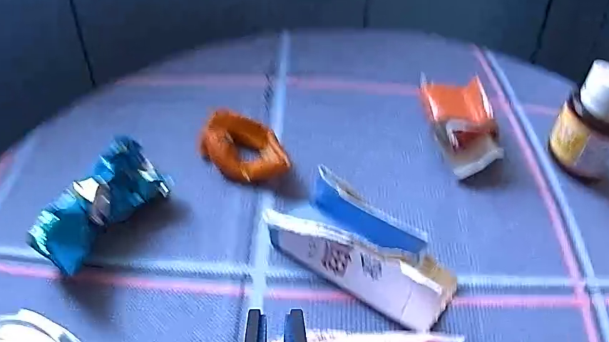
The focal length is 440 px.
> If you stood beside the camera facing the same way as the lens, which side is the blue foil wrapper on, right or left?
left
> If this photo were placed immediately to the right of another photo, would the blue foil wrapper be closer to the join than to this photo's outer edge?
yes
